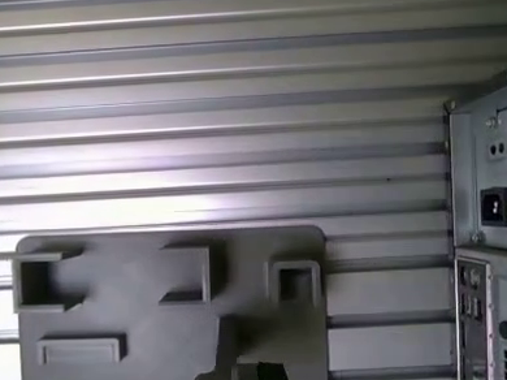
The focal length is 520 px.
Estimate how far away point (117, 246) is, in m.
0.360
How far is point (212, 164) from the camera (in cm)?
36.2
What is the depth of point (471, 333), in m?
0.331
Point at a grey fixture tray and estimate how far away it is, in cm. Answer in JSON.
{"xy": [139, 323], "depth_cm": 35.9}
